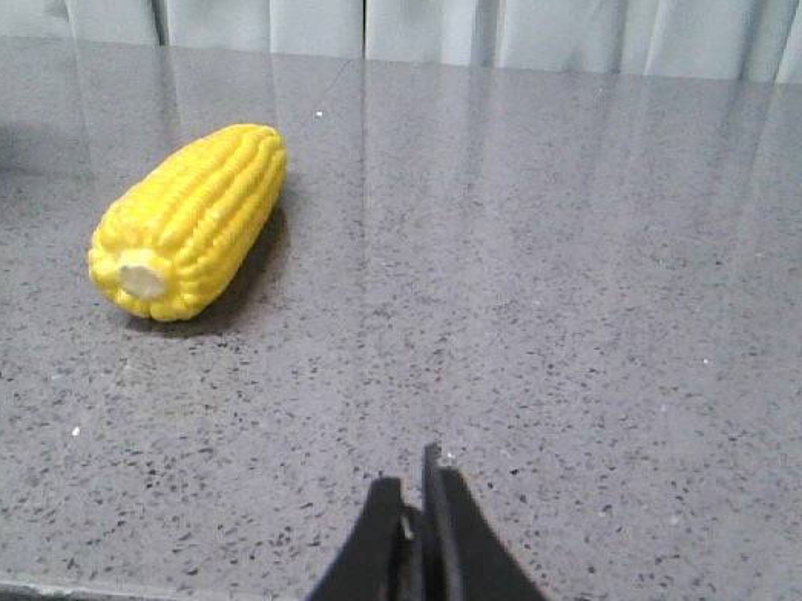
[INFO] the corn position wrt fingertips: left by 87 millimeters, up by 4 millimeters, forward by 163 millimeters
